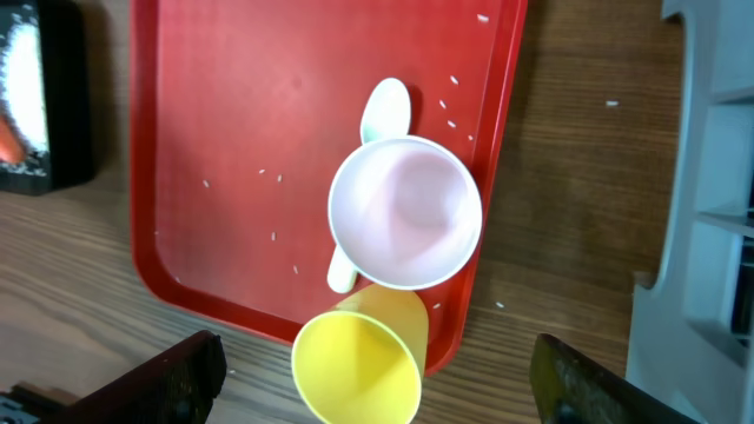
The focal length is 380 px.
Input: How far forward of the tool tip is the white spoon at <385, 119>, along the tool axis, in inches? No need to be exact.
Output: 7 in from the fingertips.
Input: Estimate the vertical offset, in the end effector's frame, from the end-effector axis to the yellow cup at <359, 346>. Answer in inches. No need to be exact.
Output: The up/down move of the end effector in its own frame that lines it up with the yellow cup at <359, 346> is 5 in down.
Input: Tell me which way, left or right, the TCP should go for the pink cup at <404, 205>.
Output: The answer is right.
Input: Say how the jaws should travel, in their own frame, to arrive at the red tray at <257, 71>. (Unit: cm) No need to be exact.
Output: The fingertips will meet the red tray at <257, 71> after a gripper-frame move of 9 cm to the left, 5 cm up and 24 cm forward.
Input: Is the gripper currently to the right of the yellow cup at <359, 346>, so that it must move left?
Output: yes
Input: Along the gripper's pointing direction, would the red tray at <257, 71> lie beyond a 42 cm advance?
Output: no
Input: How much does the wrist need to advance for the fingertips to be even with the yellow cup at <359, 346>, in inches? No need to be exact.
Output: About 6 in along the axis.
